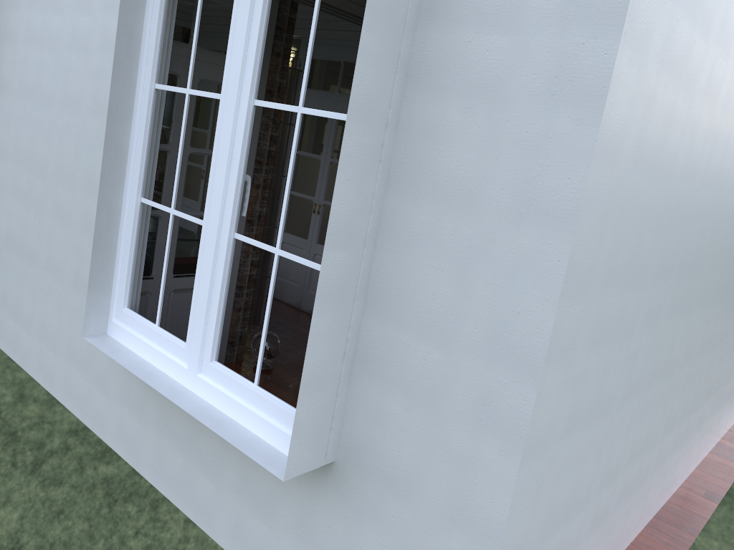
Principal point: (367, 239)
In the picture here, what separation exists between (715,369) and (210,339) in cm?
331

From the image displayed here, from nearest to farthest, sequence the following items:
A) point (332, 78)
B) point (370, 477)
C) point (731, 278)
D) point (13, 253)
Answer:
1. point (370, 477)
2. point (731, 278)
3. point (13, 253)
4. point (332, 78)

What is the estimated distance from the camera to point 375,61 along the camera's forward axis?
6.68 ft

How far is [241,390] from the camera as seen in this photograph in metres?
2.57

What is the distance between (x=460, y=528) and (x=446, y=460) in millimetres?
215

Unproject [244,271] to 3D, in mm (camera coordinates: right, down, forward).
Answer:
(-922, 243, 4789)

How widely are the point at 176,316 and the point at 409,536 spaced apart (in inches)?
109

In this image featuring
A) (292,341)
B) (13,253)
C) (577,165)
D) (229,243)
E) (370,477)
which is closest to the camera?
(577,165)

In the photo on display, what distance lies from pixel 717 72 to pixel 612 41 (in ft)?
3.46

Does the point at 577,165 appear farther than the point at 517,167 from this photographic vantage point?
No

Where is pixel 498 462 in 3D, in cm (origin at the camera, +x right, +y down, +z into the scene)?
(41, 69, 196)

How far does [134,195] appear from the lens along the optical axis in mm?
3080

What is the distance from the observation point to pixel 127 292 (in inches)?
124

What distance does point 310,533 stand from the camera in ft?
8.18

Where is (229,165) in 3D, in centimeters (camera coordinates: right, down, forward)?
(-56, -31, 260)

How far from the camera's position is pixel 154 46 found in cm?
296

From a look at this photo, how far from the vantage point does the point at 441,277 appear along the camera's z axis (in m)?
2.09

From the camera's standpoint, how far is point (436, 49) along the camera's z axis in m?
2.09

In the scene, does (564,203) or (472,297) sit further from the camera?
(472,297)

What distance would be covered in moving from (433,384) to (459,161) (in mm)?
743

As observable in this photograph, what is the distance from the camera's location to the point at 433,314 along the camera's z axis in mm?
2111

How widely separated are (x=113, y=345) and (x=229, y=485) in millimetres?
896
